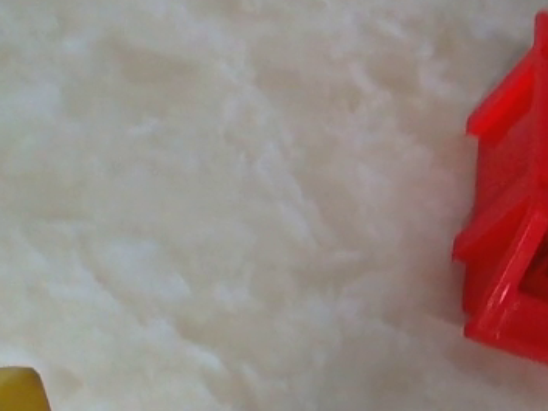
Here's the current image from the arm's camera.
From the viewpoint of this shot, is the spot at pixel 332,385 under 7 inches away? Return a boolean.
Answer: false
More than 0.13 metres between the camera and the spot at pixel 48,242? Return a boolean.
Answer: true
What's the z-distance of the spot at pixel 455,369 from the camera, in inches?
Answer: 11.4 inches
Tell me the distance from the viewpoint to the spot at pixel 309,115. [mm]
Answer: 343 millimetres
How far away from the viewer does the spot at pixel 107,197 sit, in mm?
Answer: 287 millimetres
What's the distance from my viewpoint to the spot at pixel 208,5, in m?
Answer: 0.362 metres
